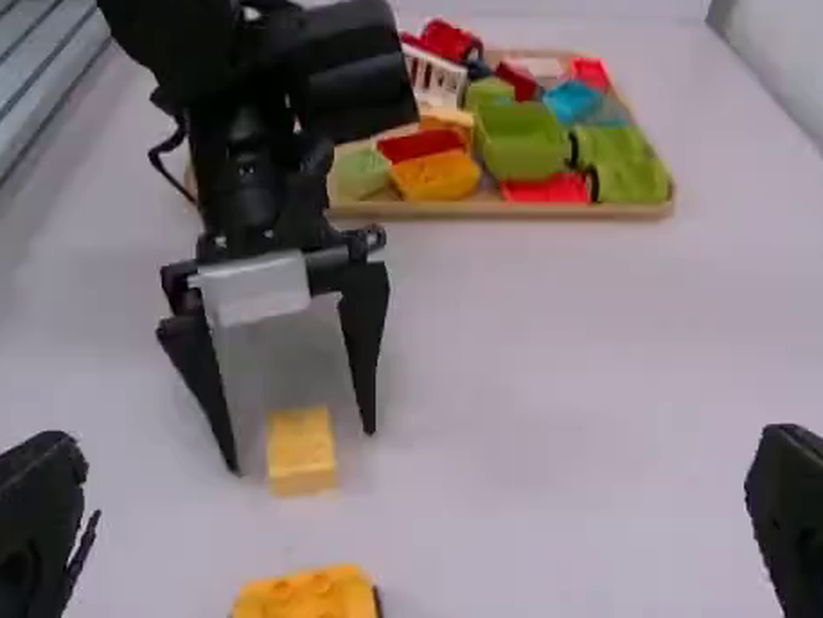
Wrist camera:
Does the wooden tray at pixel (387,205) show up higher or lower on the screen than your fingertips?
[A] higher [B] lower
[A]

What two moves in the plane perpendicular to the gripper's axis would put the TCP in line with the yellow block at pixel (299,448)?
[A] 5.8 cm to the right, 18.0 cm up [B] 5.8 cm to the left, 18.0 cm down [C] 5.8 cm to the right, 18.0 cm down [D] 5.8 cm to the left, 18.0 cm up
[B]

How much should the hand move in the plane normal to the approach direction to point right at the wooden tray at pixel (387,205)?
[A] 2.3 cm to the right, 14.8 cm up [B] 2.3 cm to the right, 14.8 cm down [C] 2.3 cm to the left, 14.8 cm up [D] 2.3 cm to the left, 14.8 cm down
[D]

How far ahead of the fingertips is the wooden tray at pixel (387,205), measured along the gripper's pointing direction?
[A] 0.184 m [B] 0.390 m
[B]

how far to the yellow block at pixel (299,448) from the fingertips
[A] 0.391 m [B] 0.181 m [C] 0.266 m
[C]

